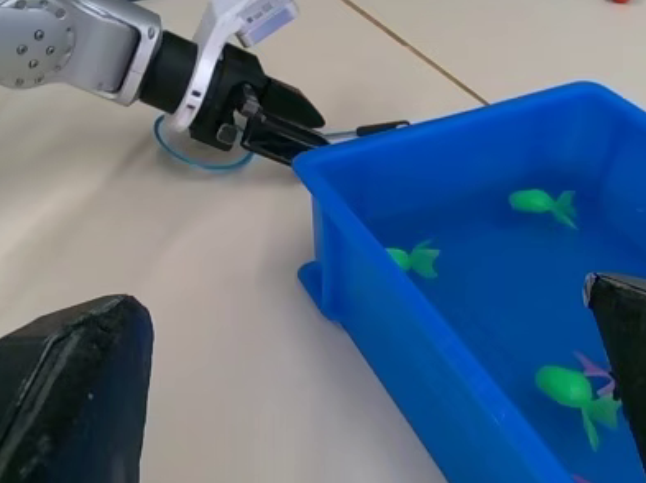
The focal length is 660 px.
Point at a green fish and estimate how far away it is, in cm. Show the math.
Position in the image: (535, 201)
Opposite edges: (513, 207), (575, 210)
Size in pixels = sqrt((575 - 513)^2 + (210 - 207)^2) = 62 px
Real size: about 3.7 cm
Depth = focal length * real size / size in pixels = 660 * 3.7 / 62 = 39.4 cm
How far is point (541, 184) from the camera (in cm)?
38.2
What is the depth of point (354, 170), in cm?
32.2
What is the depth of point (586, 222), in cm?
37.1
